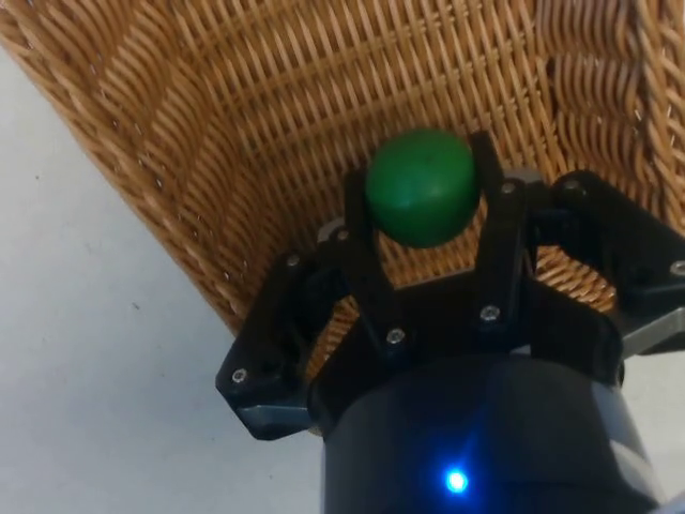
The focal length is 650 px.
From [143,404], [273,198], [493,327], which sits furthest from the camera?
[143,404]

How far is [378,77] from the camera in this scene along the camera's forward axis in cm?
26.4

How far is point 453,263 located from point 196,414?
0.20m

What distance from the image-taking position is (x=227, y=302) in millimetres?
264

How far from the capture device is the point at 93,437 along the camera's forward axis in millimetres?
424

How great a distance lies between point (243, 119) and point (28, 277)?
0.15 metres

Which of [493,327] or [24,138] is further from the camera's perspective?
[24,138]

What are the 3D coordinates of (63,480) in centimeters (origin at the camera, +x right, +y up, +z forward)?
(-19.4, -14.6, 45.3)

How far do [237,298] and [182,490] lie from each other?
0.27 m

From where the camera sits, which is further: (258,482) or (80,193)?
(258,482)

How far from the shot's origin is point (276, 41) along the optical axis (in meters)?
0.25

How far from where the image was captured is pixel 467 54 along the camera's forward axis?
261 millimetres

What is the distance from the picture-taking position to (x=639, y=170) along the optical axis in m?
0.25

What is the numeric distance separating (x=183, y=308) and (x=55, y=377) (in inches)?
3.77

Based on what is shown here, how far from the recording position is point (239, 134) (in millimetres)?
275

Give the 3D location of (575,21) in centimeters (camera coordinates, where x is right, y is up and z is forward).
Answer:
(8.4, 8.9, 23.8)

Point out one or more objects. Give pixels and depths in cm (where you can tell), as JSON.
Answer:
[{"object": "green ball", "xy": [421, 187]}, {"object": "wicker basket", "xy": [215, 129], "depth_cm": 26.2}]

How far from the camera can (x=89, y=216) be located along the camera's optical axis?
0.31 metres
